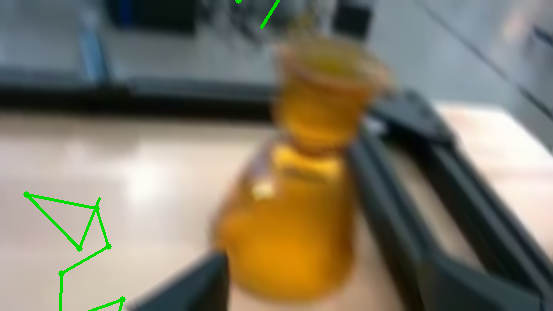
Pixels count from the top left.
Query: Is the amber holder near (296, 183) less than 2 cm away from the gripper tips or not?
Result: No.
